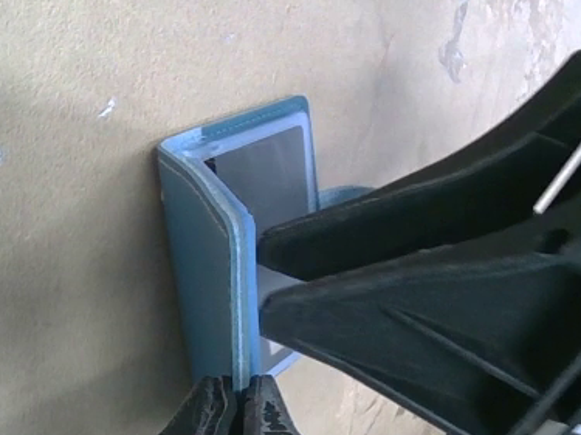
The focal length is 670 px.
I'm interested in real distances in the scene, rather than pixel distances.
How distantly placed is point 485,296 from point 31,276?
119 millimetres

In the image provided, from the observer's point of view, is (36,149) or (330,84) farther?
(330,84)

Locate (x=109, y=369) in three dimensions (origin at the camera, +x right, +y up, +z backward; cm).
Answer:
(-5.4, -4.5, -19.3)

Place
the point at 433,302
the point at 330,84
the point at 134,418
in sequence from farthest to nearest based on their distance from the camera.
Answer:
the point at 330,84, the point at 134,418, the point at 433,302

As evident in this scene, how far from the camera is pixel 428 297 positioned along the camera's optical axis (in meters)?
0.18

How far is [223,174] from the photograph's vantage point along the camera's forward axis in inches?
8.45

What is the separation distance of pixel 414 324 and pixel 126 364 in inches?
3.43

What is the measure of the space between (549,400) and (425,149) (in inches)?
7.63

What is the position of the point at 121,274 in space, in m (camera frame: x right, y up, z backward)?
(-0.050, -0.017, -0.193)

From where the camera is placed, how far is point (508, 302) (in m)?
0.18

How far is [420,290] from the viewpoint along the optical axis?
0.587 ft

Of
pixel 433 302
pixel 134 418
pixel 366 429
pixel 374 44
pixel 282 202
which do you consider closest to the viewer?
pixel 433 302

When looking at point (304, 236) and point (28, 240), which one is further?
point (304, 236)

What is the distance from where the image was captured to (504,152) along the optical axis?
20.6 cm

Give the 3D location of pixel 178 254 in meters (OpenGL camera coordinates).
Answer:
(-0.033, -0.011, -0.197)

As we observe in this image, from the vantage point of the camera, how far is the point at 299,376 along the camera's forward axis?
0.28 meters

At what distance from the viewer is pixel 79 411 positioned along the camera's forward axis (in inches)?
7.30

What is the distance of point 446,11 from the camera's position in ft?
1.16

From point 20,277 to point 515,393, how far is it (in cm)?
13.8

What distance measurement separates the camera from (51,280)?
6.84 inches

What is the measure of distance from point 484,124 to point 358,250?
238mm

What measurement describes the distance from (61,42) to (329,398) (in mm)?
203

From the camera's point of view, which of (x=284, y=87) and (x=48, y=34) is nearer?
(x=48, y=34)
